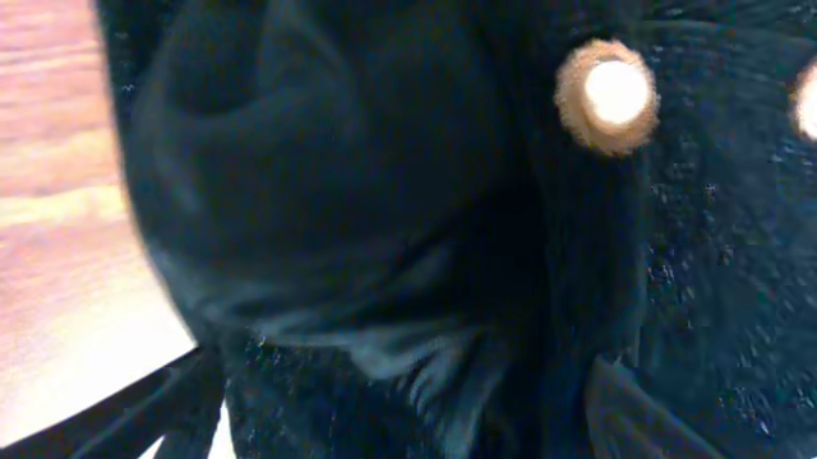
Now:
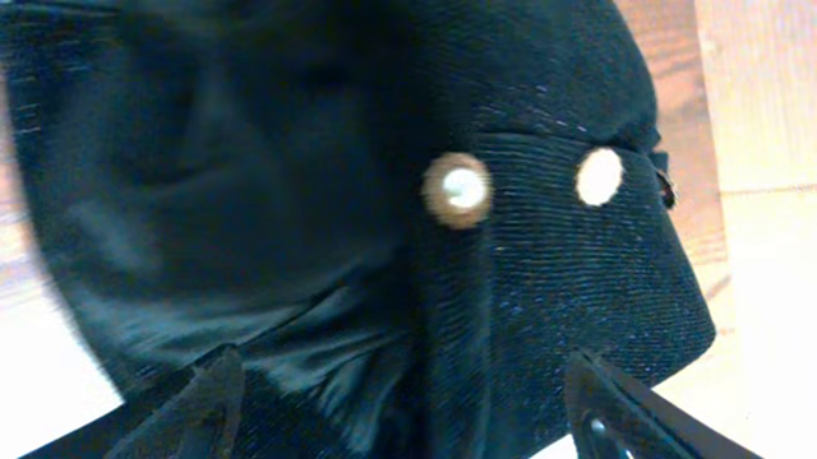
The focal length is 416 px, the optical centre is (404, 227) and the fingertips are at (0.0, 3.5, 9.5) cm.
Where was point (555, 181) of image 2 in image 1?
[760, 99]
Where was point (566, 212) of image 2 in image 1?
[773, 149]
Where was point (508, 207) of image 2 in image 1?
[680, 132]
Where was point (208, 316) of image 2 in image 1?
[281, 277]
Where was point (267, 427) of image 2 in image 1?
[351, 416]
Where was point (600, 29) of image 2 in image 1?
out of view
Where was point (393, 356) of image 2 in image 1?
[497, 348]
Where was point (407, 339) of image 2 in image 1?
[514, 328]
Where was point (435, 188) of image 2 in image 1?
[575, 93]
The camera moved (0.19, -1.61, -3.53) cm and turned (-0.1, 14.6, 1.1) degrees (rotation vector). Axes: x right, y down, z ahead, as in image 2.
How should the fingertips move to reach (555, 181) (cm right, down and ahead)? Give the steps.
In image 1: (760, 99)
Lens distortion: small
Without the rotation = (760, 99) rotated by (0.1, -14.6, -1.1) degrees = (605, 113)
Shift in y = 113 - 181 = -68 px
Pixels from centre = 113 - 227 = -114 px
Depth = (focal length * move down - pixels from centre * move ahead) / shift = (416 * (-1.61) - (-114) * (-3.53)) / (-68) = (-669.76 - 402.42) / (-68) = -1072.18 / (-68) = 15.8 cm
Right of the camera = (x - centre x) * depth / focal length = (555 - 404) * 15.8 / 416 = 5.7 cm
Down from the camera = (y - centre y) * depth / focal length = (181 - 227) * 15.8 / 416 = -1.7 cm
From the fingertips = (right, down, depth) - fingertips = (5.7, -1.7, 15.8) - (0.0, 3.5, 9.5) = (5.7, -5.2, 6.3) cm
Between the fingers? no
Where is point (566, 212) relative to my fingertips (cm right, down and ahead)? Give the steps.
In image 1: (773, 149)
Lens distortion: small
Without the rotation = (773, 149) rotated by (0.1, -14.6, -1.1) degrees = (615, 156)
Shift in y = 156 - 212 = -56 px
Pixels from centre = 156 - 227 = -71 px
Depth = (focal length * move down - pixels from centre * move ahead) / shift = (416 * (-1.61) - (-71) * (-3.53)) / (-56) = (-669.76 - 250.63) / (-56) = -920.39 / (-56) = 16.4 cm
Right of the camera = (x - centre x) * depth / focal length = (566 - 404) * 16.4 / 416 = 6.4 cm
Down from the camera = (y - centre y) * depth / focal length = (212 - 227) * 16.4 / 416 = -0.6 cm
From the fingertips = (right, down, depth) - fingertips = (6.4, -0.6, 16.4) - (0.0, 3.5, 9.5) = (6.4, -4.1, 6.9) cm
Between the fingers? no
